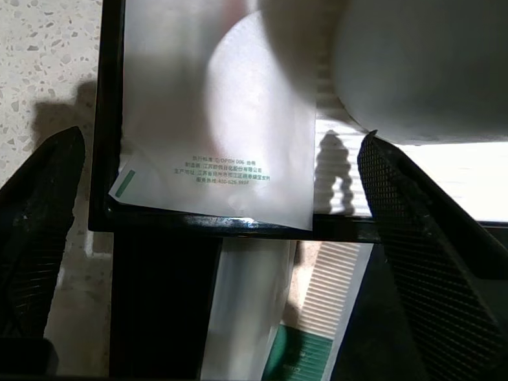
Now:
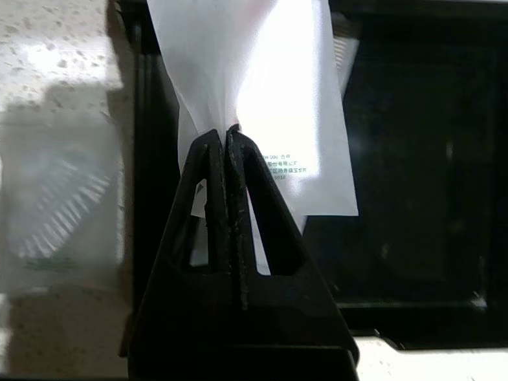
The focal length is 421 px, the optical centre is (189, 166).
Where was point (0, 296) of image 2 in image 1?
out of view
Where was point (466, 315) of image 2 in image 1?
out of view
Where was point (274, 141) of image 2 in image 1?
out of view
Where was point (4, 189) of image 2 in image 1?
out of view
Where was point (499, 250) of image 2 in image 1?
out of view
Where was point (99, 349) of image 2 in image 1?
out of view
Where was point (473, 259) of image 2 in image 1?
out of view
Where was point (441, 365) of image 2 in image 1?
out of view
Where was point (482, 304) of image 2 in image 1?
out of view
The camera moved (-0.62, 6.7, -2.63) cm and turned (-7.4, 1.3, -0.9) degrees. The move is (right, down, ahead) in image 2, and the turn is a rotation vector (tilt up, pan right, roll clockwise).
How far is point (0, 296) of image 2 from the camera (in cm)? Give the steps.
Match in image 1: out of view, so can't triangulate
Depth ≈ 25.4 cm
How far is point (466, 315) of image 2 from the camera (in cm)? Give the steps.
Match in image 1: out of view, so can't triangulate
Depth ≈ 23.3 cm
